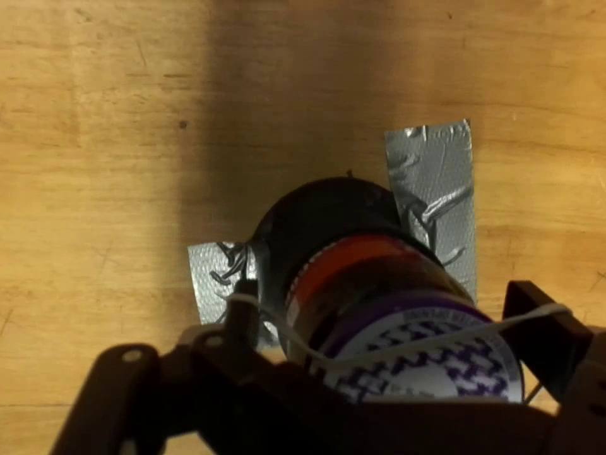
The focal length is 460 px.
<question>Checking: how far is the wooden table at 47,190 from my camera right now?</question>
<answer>Around 0.242 metres.</answer>
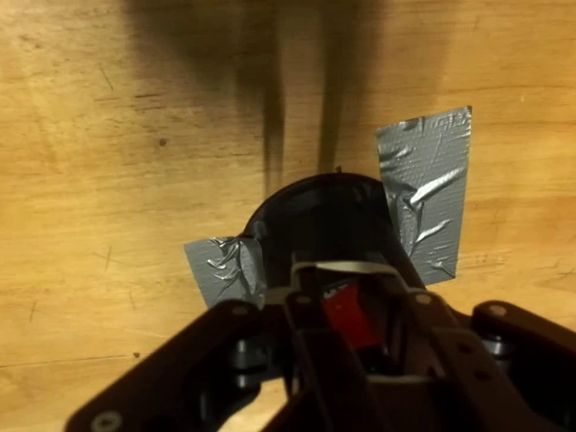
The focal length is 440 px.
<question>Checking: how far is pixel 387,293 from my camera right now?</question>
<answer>Around 0.133 metres.</answer>
